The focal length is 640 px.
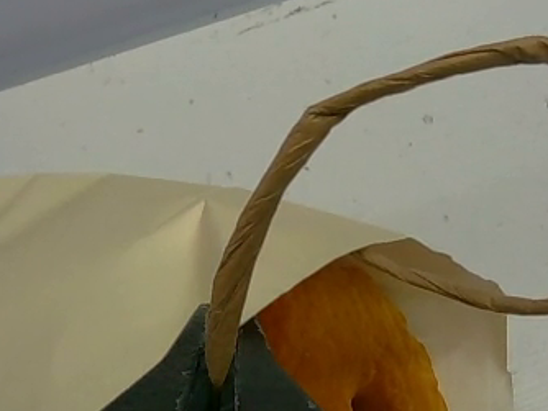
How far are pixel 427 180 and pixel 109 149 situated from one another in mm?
234

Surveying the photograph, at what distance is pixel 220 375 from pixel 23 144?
0.433 meters

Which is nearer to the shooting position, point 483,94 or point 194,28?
point 483,94

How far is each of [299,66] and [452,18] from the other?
0.132 m

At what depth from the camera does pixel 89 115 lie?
19.60 inches

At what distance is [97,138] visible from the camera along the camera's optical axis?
486 millimetres

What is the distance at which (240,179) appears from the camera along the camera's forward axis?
1.496ft

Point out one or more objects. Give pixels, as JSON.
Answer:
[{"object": "doughnut", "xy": [368, 352]}, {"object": "bag", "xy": [48, 287]}]

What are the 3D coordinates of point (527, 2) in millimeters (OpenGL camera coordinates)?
(208, 167, -524)

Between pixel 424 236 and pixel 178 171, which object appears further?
pixel 178 171

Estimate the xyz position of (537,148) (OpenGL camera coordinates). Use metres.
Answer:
(0.186, 0.041, -0.452)

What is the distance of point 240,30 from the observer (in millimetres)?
532

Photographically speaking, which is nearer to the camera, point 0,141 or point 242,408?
point 242,408

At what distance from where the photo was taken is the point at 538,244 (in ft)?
1.356

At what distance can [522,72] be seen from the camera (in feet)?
1.598

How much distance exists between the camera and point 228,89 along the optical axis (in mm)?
501

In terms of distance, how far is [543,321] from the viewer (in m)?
0.387

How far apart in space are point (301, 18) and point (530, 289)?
0.284m
